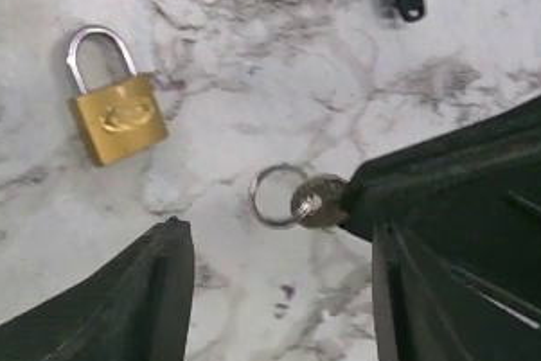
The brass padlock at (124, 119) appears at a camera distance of 0.30 m.
